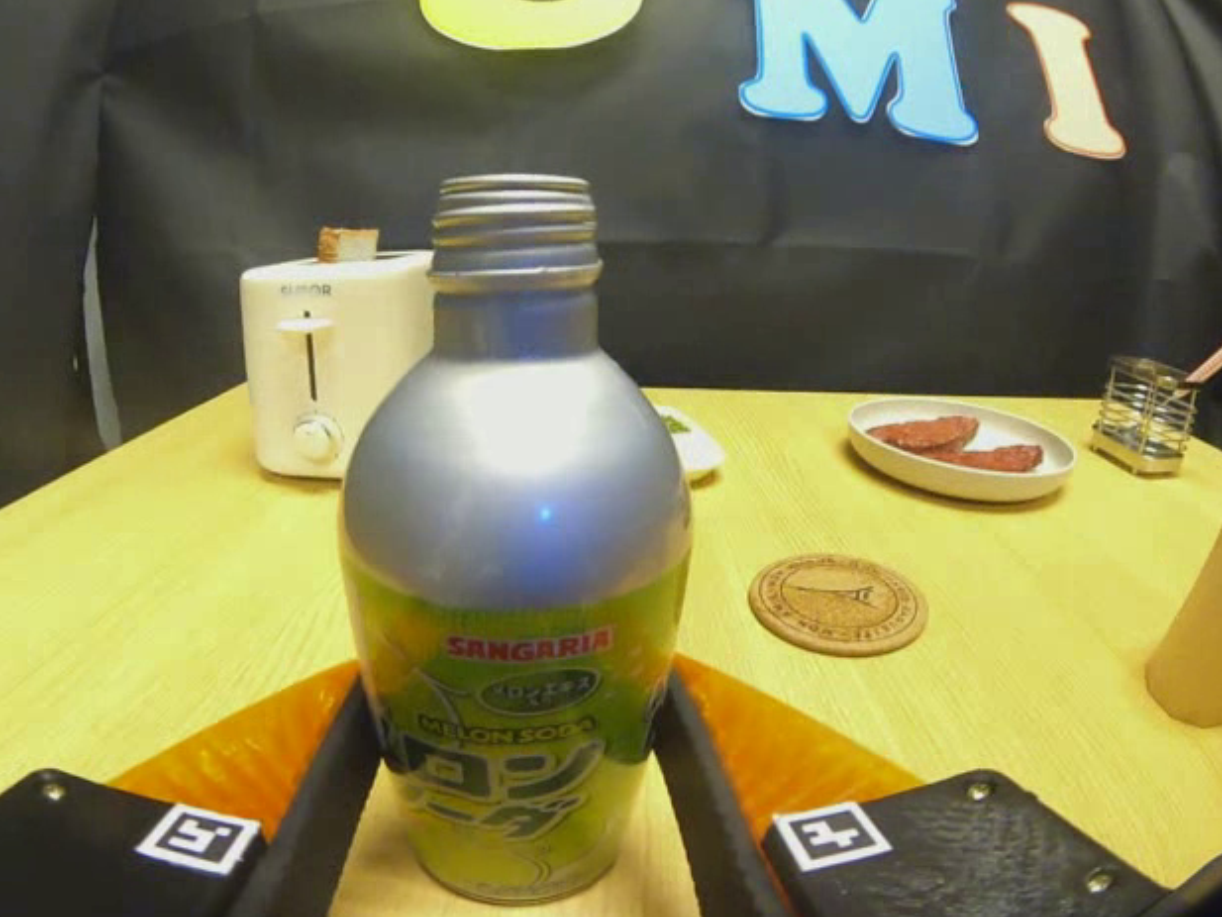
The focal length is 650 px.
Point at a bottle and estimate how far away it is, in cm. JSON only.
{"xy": [515, 486], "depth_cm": 8.9}
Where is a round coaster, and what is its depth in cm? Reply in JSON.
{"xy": [832, 601], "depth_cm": 26.6}
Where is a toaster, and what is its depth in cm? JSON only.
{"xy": [331, 313], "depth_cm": 36.7}
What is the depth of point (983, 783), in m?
0.06
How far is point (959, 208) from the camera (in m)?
0.66
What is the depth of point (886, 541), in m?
0.33
